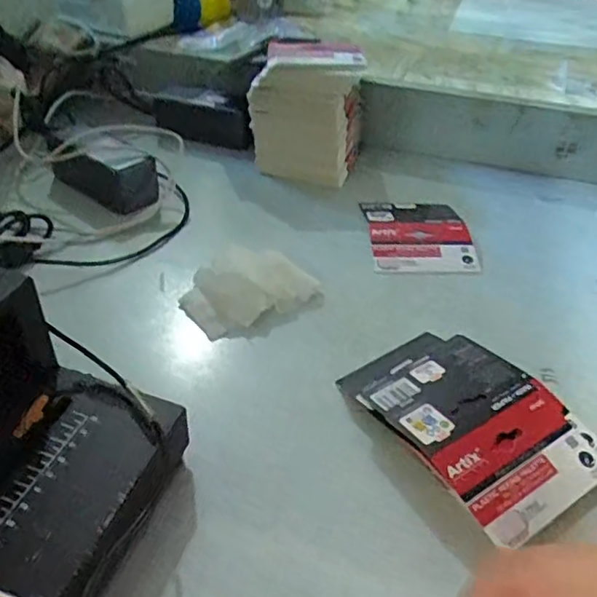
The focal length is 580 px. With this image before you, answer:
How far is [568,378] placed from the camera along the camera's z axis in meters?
0.448

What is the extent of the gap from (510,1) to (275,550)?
4.063 feet

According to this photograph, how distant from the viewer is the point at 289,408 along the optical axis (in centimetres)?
41.6

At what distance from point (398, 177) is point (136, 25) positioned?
459 mm

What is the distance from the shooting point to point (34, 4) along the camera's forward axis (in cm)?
80.6

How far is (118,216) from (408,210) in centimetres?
30.5

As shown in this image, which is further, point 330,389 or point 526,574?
point 330,389

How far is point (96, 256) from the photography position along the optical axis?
21.17 inches

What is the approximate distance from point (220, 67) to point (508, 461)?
2.042ft

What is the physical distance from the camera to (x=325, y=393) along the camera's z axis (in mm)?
425

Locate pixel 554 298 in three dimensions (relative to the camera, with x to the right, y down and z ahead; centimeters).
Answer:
(23.2, 0.0, 52.9)

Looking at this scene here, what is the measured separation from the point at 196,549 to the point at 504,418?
203 millimetres

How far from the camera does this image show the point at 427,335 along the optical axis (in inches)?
18.84

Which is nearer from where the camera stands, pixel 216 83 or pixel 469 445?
pixel 469 445

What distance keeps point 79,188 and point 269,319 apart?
0.947ft

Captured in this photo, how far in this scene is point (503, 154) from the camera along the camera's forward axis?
705 mm

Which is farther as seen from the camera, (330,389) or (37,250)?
(37,250)

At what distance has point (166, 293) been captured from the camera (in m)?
0.503

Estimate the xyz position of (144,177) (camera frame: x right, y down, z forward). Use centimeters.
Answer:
(-15.9, -12.5, 60.1)

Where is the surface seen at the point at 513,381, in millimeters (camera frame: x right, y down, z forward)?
(146, 56, 395)

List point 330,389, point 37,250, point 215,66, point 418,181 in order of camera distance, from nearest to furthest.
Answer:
point 330,389
point 37,250
point 418,181
point 215,66

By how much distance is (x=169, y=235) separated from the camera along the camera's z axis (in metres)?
0.578

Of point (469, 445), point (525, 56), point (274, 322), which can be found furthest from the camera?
point (525, 56)
